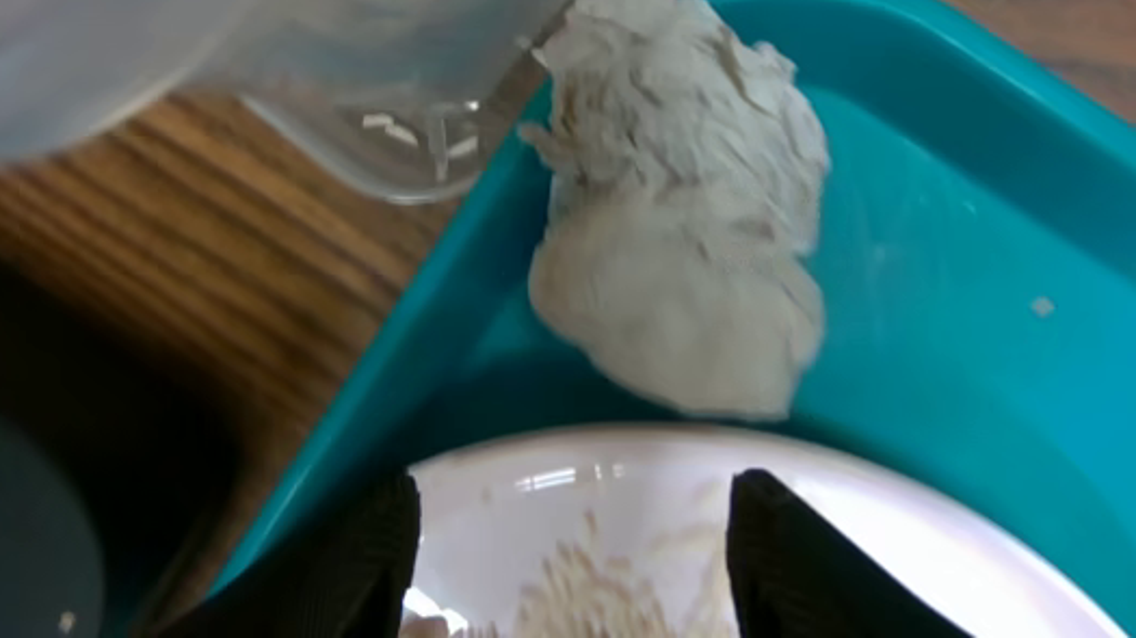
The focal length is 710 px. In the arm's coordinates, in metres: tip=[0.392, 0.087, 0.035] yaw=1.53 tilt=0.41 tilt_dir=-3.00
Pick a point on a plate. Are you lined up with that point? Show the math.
Plate: at (576, 515)
Going straight down, the gripper lands at: (576, 462)
Error right in the image ≈ -0.001 m
Error up in the image ≈ -0.017 m
Image right, in the arm's axes = (cos(yaw), sin(yaw)) = (cos(1.53), sin(1.53)) = (0.041, 0.999)
Image up, in the arm's axes = (-sin(yaw), cos(yaw)) = (-0.999, 0.041)
Move = error right × image right + error up × image up = -0.001 × (0.041, 0.999) + (-0.017) × (-0.999, 0.041) = (0.017, -0.002) m
New position = tip + move = (0.392, 0.087) + (0.017, -0.002) = (0.409, 0.085) m
Length of the move = √(0.017² + (-0.002)²) = 0.017 m
Lined up (within 0.02 m)? 0.017 < 0.02, so yes
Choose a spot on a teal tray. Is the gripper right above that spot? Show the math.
Teal tray: at (1037, 267)
Going straight down, the gripper lands at: (576, 462)
Error right in the image ≈ 0.079 m
Error up in the image ≈ 0.030 m
Image right, in the arm's axes = (cos(yaw), sin(yaw)) = (cos(1.53), sin(1.53)) = (0.041, 0.999)
Image up, in the arm's axes = (-sin(yaw), cos(yaw)) = (-0.999, 0.041)
Move = error right × image right + error up × image up = 0.079 × (0.041, 0.999) + 0.030 × (-0.999, 0.041) = (-0.027, 0.080) m
New position = tip + move = (0.392, 0.087) + (-0.027, 0.080) = (0.365, 0.167) m
Length of the move = √((-0.027)² + 0.080²) = 0.084 m
Lined up (within 0.02 m)? 0.084 ≥ 0.02, so no
